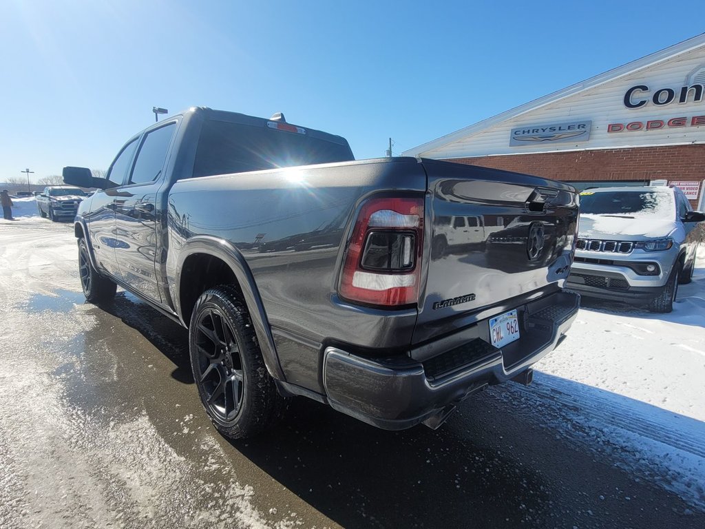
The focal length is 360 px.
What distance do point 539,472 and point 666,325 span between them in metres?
3.55

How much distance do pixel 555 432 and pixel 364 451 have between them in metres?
1.27

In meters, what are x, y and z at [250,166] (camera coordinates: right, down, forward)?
(-0.85, -0.82, 3.02)

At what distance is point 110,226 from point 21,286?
11.8 ft

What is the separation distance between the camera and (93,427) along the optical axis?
229 cm

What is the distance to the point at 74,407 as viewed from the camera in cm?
250

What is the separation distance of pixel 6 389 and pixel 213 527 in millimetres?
2298

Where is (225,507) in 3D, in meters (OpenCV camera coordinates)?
(-0.60, 1.16, 1.71)

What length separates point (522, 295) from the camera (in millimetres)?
2123

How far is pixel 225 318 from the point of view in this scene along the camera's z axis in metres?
2.04

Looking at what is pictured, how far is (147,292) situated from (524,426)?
309cm

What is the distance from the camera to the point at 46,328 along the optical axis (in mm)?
4012

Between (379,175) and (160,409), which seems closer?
(379,175)

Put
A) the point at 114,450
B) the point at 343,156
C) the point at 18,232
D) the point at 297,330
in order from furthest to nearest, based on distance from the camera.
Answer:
the point at 18,232 → the point at 343,156 → the point at 114,450 → the point at 297,330

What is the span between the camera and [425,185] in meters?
1.34

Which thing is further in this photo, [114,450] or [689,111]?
[689,111]

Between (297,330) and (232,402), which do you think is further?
(232,402)

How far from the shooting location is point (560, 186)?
2172 millimetres

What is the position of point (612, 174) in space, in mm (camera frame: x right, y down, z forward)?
(8566, -2961, 11875)

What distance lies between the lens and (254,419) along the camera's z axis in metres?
1.99

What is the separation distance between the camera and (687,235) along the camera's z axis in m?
5.32

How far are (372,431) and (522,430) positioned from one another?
0.97 meters

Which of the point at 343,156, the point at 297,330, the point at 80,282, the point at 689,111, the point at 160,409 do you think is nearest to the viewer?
the point at 297,330
